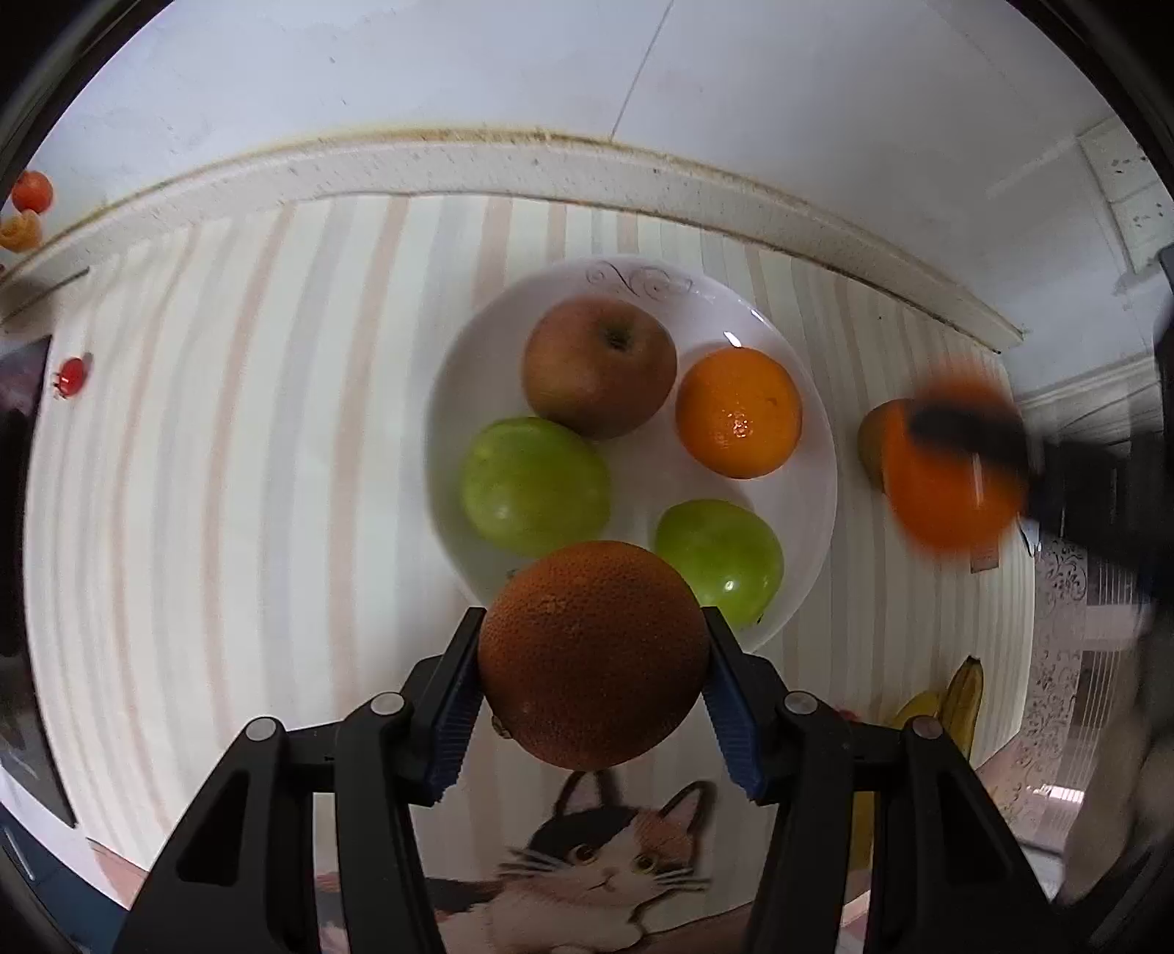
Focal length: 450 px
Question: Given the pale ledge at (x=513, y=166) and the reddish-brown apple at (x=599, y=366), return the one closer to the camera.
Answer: The reddish-brown apple.

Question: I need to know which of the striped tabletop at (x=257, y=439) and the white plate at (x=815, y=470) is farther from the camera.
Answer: The white plate.

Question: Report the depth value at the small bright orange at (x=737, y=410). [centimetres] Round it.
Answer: About 19 cm.

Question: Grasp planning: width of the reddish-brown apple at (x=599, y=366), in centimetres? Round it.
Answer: About 6 cm.

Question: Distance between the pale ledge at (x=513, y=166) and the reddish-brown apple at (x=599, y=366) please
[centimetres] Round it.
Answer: About 16 cm.

